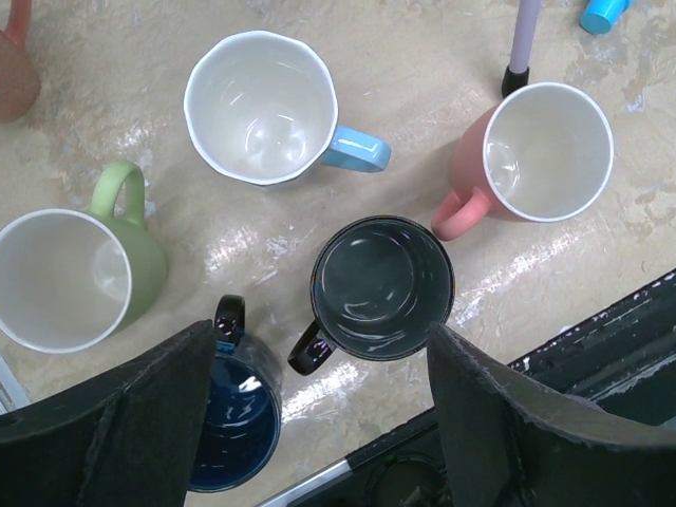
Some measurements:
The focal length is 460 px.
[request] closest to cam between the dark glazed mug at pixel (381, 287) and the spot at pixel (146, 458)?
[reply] The spot at pixel (146, 458) is closer.
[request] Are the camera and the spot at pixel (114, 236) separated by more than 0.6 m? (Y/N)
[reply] N.
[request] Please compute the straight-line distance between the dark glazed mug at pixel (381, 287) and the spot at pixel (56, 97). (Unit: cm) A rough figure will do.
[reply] Around 29 cm.
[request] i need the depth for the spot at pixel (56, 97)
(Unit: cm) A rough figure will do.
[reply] That's 35 cm.
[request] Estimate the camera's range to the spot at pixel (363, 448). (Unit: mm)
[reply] 371 mm.
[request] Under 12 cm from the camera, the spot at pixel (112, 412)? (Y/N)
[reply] Y.
